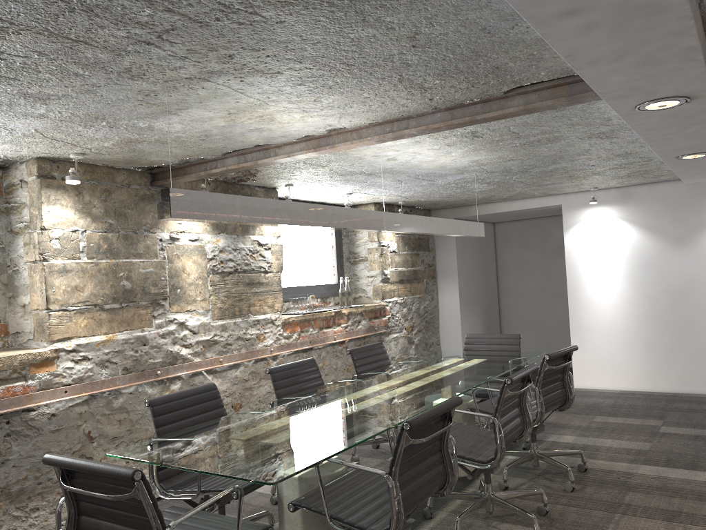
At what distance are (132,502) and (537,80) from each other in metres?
2.22

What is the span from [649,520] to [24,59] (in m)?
3.53

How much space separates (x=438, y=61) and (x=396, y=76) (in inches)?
8.1

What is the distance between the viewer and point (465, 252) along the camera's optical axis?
7731 millimetres

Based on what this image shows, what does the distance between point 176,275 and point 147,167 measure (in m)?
0.75

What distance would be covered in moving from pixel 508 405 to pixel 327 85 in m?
1.87

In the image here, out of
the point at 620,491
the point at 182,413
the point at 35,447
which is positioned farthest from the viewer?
the point at 620,491

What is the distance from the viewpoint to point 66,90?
7.68 feet

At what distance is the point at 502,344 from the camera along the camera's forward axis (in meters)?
4.92

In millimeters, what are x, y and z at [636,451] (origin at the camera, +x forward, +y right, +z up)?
(4380, 2027, -1336)

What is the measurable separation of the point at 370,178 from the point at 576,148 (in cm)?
157

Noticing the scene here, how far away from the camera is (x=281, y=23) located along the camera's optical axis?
186 centimetres

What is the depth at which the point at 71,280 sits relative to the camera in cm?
354

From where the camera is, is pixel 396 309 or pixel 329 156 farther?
pixel 396 309

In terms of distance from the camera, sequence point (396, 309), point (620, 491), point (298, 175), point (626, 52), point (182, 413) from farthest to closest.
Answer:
point (396, 309) > point (298, 175) > point (620, 491) > point (182, 413) > point (626, 52)

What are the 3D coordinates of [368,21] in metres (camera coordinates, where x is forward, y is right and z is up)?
(1.88, 0.05, 0.75)

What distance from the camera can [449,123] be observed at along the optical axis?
2897 mm

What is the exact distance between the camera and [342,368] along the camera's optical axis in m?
5.78

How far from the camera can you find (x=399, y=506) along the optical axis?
2239 mm

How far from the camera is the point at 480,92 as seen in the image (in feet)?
8.89

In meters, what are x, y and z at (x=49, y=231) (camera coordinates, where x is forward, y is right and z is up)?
(3.46, -1.72, 0.19)

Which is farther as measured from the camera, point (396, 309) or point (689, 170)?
point (396, 309)

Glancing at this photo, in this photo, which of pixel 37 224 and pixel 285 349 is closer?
pixel 37 224
